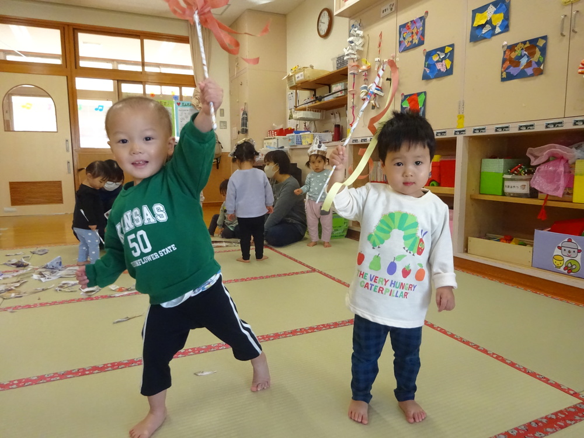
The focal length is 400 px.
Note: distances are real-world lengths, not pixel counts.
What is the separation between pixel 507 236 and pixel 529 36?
1319 millimetres

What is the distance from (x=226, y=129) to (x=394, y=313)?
650cm

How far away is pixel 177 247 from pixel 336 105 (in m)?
4.24

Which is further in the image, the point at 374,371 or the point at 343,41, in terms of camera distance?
the point at 343,41

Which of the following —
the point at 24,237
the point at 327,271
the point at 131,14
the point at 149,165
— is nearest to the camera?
the point at 149,165

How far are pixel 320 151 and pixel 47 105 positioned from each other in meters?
4.66

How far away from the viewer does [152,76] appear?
6527 millimetres

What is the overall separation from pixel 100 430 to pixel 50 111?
20.5 ft

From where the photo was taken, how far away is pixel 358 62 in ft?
12.6

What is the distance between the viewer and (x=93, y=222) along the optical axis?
296 cm

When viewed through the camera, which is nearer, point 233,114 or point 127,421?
point 127,421

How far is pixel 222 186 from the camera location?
4418 millimetres

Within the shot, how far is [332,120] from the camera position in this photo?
5109 millimetres

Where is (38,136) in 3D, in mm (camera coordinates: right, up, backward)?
(-3808, 1234, -6035)

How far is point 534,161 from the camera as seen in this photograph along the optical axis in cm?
244

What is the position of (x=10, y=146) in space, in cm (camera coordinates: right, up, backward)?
(-415, 106, -592)

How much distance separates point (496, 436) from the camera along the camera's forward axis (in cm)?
112

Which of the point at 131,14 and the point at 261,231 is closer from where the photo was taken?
the point at 261,231

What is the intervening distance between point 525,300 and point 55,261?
10.2 feet

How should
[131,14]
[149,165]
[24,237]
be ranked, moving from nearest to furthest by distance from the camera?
1. [149,165]
2. [24,237]
3. [131,14]

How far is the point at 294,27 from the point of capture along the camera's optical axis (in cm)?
607

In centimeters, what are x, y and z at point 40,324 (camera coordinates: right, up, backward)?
(-121, -51, -192)

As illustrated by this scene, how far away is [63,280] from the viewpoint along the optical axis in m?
2.68
